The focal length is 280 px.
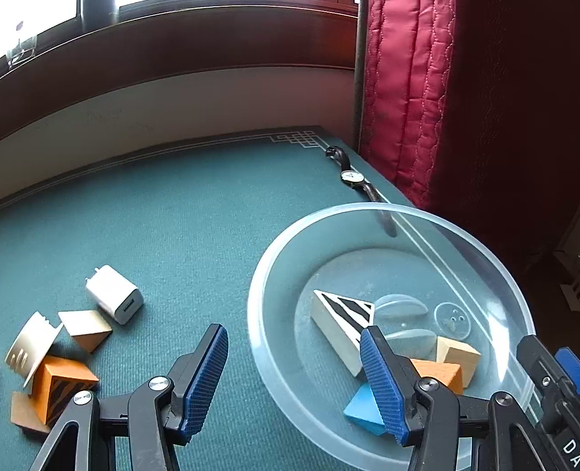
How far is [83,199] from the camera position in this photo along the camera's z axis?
0.988ft

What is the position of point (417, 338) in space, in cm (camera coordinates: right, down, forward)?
(9.6, 7.5, 17.9)

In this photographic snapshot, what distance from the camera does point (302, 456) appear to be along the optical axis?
12.0cm

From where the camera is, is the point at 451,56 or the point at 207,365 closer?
the point at 207,365

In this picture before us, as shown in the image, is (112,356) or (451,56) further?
(451,56)

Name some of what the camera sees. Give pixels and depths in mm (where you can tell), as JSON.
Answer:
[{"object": "zebra-striped triangular block", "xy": [343, 319], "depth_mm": 159}, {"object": "red curtain", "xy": [448, 89], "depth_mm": 238}, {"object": "plain wooden block", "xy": [457, 355], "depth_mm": 150}, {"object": "blue block", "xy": [363, 411], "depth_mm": 131}, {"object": "orange striped block", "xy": [60, 386]}, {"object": "brown block", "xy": [24, 413]}]

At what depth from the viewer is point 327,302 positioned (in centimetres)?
16.9

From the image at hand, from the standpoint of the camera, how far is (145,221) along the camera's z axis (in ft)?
0.884

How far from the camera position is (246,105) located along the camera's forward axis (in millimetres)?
434

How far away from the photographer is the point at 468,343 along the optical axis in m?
0.175

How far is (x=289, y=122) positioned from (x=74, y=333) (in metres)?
0.465

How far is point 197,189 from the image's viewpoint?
31.7 cm

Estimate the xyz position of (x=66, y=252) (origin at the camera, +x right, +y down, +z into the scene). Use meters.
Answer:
(-0.245, 0.012, 0.228)

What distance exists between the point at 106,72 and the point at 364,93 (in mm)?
405

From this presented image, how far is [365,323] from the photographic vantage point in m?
0.156

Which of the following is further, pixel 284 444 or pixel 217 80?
pixel 217 80

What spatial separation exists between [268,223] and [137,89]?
320mm

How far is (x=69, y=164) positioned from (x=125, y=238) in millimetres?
279
